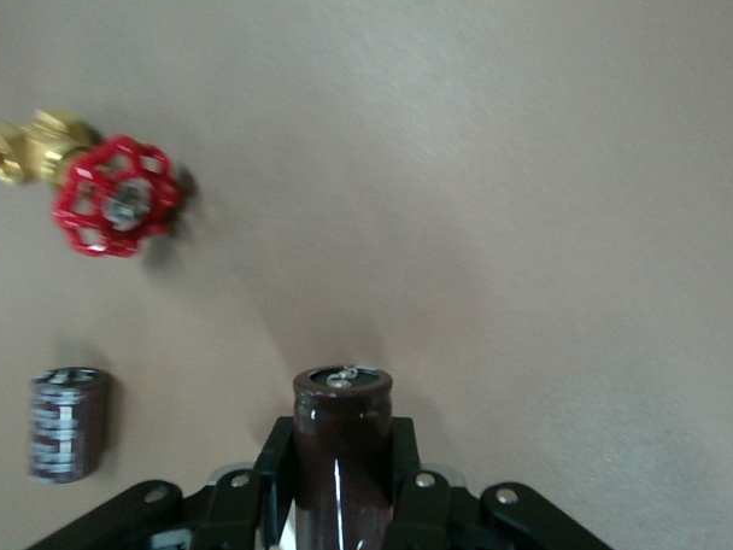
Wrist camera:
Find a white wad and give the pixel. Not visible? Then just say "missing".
missing
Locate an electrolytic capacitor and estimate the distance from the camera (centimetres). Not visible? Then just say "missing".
341,442, 13.3 centimeters
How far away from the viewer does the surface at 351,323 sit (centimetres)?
20.1 centimeters.
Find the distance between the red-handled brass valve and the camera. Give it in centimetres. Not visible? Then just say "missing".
17.6 centimeters.
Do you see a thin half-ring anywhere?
no
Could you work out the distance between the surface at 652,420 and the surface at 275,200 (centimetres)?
roughly 17.7 centimeters
